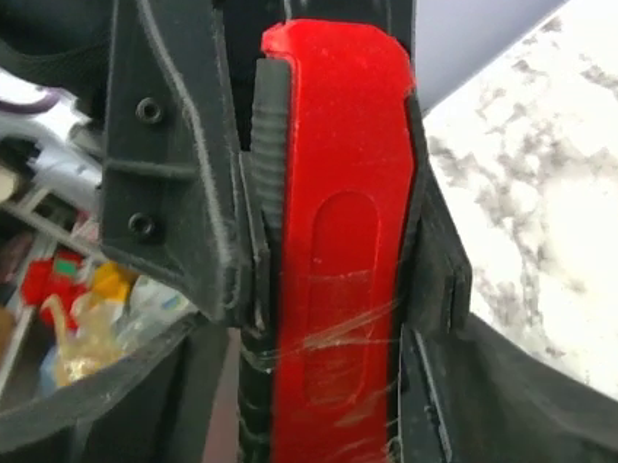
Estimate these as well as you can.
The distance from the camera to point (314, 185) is 100 mm.
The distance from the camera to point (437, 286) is 105 mm.
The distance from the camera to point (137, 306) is 885 mm.
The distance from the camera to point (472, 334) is 119 mm.
